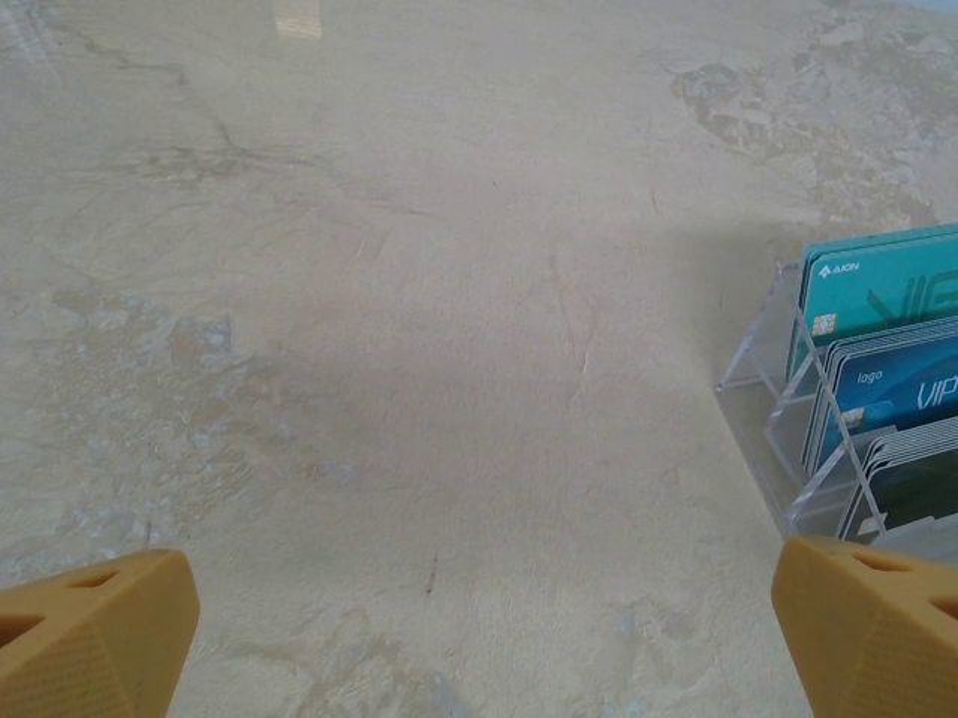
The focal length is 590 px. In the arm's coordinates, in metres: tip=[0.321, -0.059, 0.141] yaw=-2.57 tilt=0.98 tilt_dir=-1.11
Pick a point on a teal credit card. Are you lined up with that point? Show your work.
Teal credit card: at (862, 290)
Spot straight below the gripper: (414, 629)
Error right in the picture ≈ 0.161 m
Error up in the picture ≈ 0.117 m
Picture right, in the arm's axes = (cos(yaw), sin(yaw)) = (cos(-2.57), sin(-2.57)) = (-0.841, -0.541)
Picture up, in the arm's axes = (-sin(yaw), cos(yaw)) = (0.541, -0.841)
Move = error right × picture right + error up × picture up = 0.161 × (-0.841, -0.541) + 0.117 × (0.541, -0.841) = (-0.072, -0.185) m
New position = tip + move = (0.321, -0.059) + (-0.072, -0.185) = (0.249, -0.244) m
Length of the move = √((-0.072)² + (-0.185)²) = 0.199 m
Lined up (within 0.02 m)? 0.199 ≥ 0.02, so no
